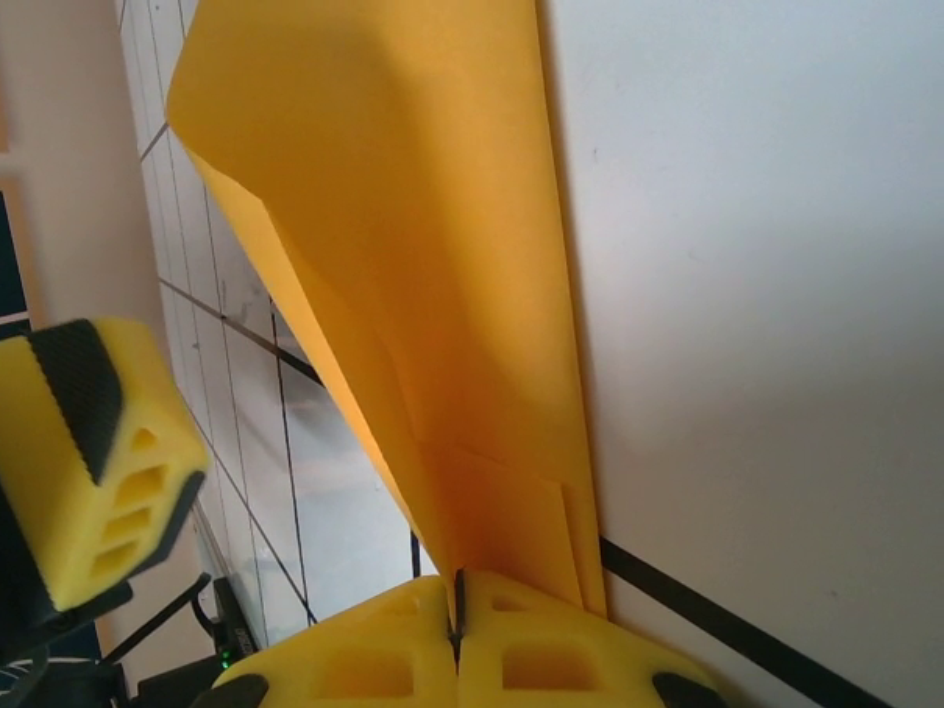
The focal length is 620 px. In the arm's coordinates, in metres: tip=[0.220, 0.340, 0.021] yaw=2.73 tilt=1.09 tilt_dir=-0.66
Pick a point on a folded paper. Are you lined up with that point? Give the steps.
Folded paper: at (412, 279)
Spot straight below the gripper: (514, 589)
Error right in the image ~ -0.008 m
Error up in the image ~ 0.049 m
Image right, in the arm's axes = (cos(yaw), sin(yaw)) = (cos(2.73), sin(2.73)) = (-0.916, 0.400)
Image up, in the arm's axes = (-sin(yaw), cos(yaw)) = (-0.400, -0.916)
Move = error right * image right + error up * image up = -0.008 * (-0.916, 0.400) + 0.049 * (-0.400, -0.916) = (-0.012, -0.048) m
Target = tip + move = (0.220, 0.340) + (-0.012, -0.048) = (0.208, 0.292) m
Length of the move = sqrt((-0.012)**2 + (-0.048)**2) = 0.049 m
Lined up (within 0.02 m)? 0.049 >= 0.02, so no
